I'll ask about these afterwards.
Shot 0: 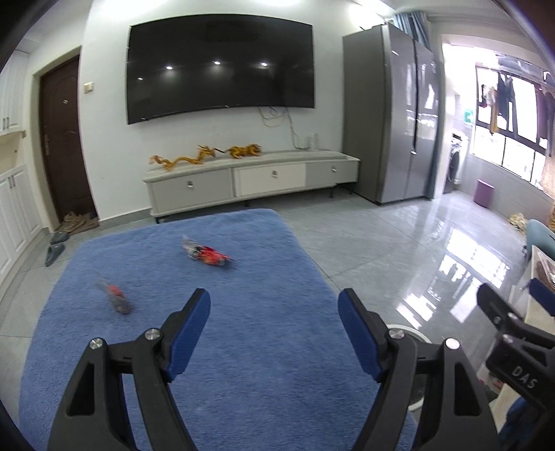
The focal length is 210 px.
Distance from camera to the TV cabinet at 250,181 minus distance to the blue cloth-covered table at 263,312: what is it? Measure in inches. About 49.7 inches.
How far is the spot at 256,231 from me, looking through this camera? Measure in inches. About 18.6 inches.
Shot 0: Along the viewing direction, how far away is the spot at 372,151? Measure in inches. About 65.6 inches.
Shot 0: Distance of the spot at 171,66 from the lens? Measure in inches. About 41.6 inches.
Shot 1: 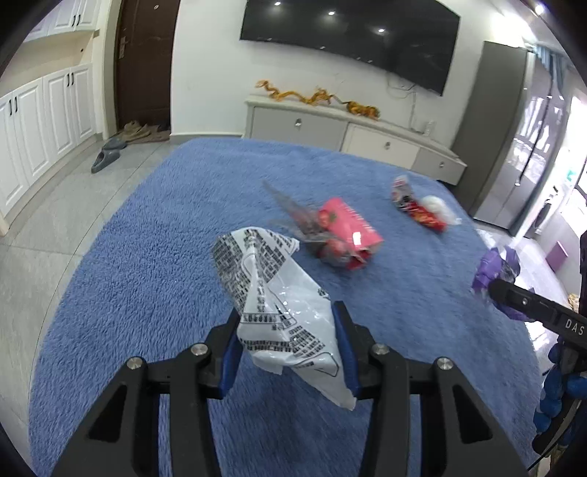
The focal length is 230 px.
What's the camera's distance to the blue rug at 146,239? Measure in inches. About 7.8 inches.
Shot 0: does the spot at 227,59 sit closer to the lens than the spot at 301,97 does Yes.
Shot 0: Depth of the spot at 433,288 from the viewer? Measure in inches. About 35.1 inches.
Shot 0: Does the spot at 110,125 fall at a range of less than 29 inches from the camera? No.
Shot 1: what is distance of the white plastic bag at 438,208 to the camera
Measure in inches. About 10.8 inches.
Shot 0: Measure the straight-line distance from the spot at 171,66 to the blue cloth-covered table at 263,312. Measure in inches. About 67.2 inches.
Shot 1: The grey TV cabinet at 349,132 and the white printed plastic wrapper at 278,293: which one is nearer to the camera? The white printed plastic wrapper.
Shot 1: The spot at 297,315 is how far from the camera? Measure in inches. About 3.7 inches.
